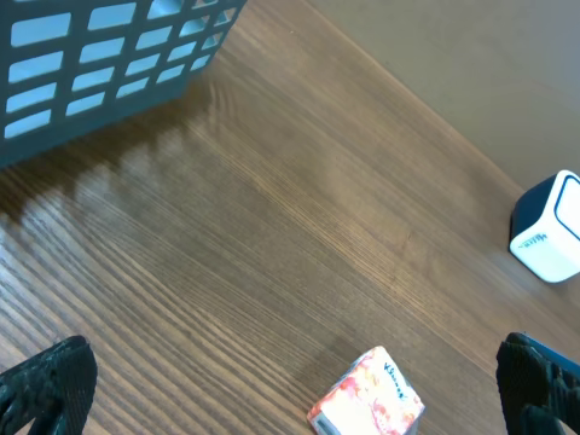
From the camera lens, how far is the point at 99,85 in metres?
0.257

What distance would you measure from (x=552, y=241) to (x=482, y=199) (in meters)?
0.103

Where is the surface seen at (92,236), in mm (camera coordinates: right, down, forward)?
(-129, 12, 258)

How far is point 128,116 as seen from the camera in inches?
12.64

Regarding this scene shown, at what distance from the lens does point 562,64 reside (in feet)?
1.676

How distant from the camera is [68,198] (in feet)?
0.863

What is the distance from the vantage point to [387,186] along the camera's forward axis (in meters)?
0.447

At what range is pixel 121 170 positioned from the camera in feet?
0.961

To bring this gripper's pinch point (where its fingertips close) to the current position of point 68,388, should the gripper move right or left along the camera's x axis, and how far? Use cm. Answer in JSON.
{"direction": "left", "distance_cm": 4.8}

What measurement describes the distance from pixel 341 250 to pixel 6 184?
10.09 inches

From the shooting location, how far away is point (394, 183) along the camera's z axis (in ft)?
1.503

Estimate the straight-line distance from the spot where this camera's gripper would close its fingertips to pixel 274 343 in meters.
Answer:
0.193

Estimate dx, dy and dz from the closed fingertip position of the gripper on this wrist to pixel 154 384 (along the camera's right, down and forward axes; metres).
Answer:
(-0.081, 0.064, 0.135)

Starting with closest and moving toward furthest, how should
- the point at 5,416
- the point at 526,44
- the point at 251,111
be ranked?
the point at 5,416, the point at 251,111, the point at 526,44

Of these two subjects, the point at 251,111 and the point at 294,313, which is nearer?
the point at 294,313

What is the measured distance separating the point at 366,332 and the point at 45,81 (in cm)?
28.3

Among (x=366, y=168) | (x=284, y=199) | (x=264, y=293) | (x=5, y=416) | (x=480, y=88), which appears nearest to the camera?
(x=5, y=416)

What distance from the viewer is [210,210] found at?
1.025 feet

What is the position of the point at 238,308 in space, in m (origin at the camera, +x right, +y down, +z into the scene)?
(-0.036, 0.065, 0.280)

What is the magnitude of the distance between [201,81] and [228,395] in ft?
0.945

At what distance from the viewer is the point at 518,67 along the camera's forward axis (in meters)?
0.534

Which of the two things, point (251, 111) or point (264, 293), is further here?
point (251, 111)

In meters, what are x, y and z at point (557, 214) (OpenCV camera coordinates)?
(0.333, -0.004, 0.477)

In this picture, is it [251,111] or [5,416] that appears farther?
[251,111]

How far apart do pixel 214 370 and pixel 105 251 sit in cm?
10.4

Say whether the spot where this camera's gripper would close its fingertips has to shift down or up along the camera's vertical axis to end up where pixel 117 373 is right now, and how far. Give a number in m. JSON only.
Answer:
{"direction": "down", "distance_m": 0.055}

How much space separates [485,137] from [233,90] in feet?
1.380
